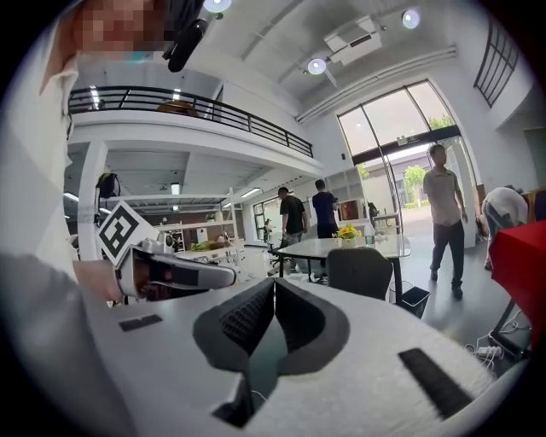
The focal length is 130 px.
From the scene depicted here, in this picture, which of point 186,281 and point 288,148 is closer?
point 186,281

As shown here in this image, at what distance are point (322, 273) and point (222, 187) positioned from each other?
3986 mm

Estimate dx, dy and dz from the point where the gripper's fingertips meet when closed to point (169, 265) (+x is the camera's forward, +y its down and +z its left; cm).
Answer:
(0.5, 0.2, 10.8)

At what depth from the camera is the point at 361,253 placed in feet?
2.08

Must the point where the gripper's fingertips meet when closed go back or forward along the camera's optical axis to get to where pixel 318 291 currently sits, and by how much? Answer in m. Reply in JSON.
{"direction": "back", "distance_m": 0.031}

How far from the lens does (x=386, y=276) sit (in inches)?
21.50

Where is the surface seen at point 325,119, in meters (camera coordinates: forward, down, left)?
(3.868, -3.442, -1.834)

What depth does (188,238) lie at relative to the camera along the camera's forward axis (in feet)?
17.95

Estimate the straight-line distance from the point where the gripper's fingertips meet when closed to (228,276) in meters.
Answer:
0.07

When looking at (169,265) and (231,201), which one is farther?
(231,201)

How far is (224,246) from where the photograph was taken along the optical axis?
2.04 metres

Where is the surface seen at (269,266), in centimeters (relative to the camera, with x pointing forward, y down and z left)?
(367.8, 157.6, 16.9)

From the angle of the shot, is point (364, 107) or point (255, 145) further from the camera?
point (364, 107)

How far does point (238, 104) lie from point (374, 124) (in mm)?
4057

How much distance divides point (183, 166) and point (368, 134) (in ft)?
17.35

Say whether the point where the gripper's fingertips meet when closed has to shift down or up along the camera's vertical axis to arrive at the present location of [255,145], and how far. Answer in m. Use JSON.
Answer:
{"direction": "up", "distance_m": 1.457}

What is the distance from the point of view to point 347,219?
131.67 inches

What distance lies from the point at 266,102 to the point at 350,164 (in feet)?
10.82

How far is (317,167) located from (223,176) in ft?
9.78

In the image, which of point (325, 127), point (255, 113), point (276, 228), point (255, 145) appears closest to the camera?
point (255, 145)

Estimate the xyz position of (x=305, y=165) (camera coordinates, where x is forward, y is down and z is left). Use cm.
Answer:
(352.6, -141.0, -89.5)

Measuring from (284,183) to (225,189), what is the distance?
2.44 metres

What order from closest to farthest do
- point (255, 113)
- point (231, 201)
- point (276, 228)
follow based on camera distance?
point (231, 201) < point (255, 113) < point (276, 228)

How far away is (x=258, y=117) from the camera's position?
2884mm

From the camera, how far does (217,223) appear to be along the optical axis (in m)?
1.92

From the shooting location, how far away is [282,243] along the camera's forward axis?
11.611 feet

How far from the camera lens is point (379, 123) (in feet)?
9.23
